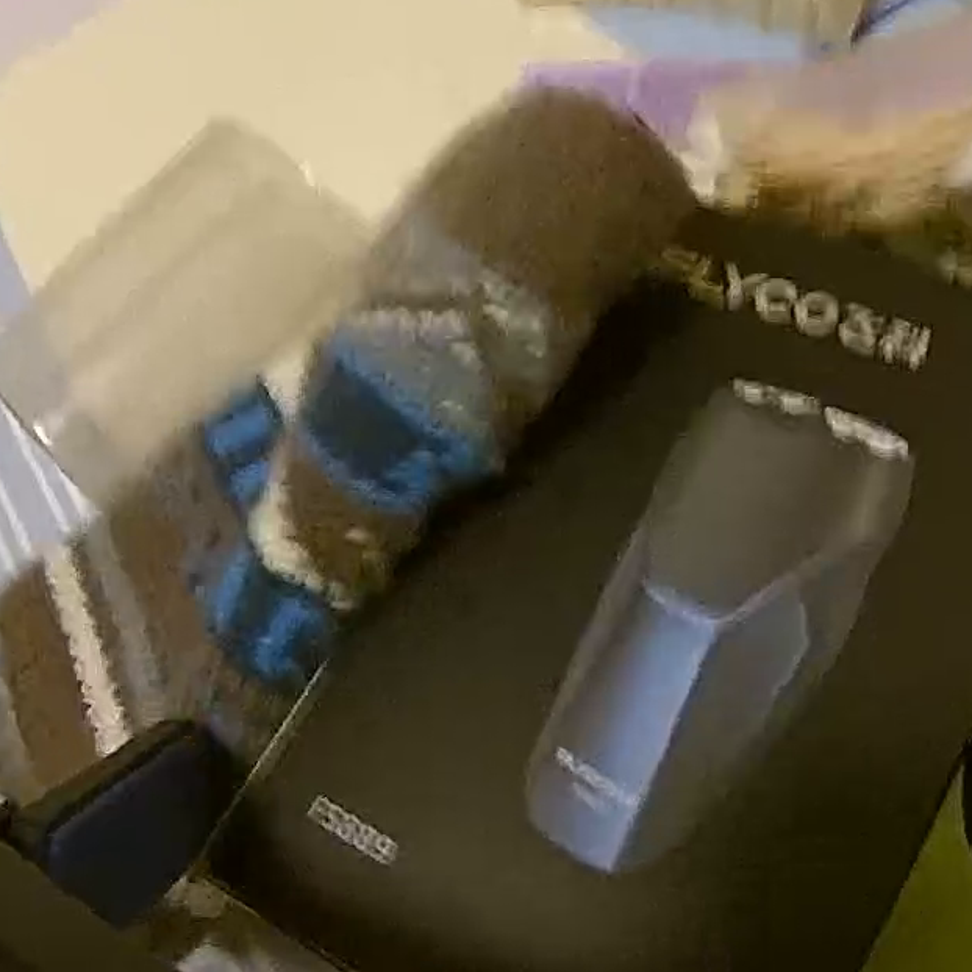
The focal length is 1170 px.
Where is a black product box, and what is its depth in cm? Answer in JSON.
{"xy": [616, 783], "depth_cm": 12.9}
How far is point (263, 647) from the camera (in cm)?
14.2
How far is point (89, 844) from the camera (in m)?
0.106
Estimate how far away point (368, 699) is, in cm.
13.8
